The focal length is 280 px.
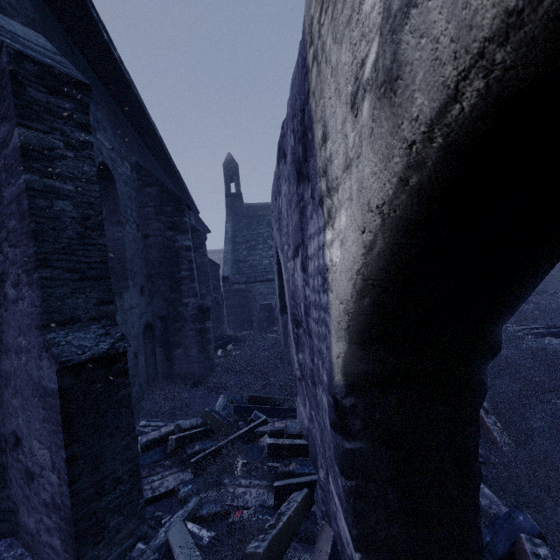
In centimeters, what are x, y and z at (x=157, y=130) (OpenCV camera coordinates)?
(-339, -411, 772)

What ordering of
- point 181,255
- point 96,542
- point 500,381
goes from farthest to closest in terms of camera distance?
point 181,255 > point 500,381 > point 96,542

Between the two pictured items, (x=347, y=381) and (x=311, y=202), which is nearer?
(x=347, y=381)

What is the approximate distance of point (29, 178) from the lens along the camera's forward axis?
2555 millimetres

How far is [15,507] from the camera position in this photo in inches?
125

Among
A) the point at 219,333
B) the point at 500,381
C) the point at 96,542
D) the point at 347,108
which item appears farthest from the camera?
the point at 219,333

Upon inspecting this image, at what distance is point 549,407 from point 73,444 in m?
6.33

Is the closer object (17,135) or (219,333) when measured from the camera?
(17,135)

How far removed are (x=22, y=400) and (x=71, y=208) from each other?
2.00m

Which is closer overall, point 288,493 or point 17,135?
point 17,135

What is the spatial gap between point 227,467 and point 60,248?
10.7ft

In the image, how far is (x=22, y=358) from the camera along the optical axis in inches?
109

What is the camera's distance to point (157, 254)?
7543 millimetres

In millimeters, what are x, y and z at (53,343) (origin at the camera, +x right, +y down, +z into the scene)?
(-1993, 559, 2467)

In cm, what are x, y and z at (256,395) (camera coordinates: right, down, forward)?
(-44, 219, 530)

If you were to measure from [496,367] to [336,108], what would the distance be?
23.3 feet

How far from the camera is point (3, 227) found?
9.64ft

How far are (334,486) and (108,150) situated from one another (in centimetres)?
704

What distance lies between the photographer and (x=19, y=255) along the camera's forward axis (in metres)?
2.74

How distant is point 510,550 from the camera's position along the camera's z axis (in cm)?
214

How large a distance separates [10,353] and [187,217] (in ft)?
18.1

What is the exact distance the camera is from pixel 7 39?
2.61 metres

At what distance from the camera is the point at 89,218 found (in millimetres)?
2928
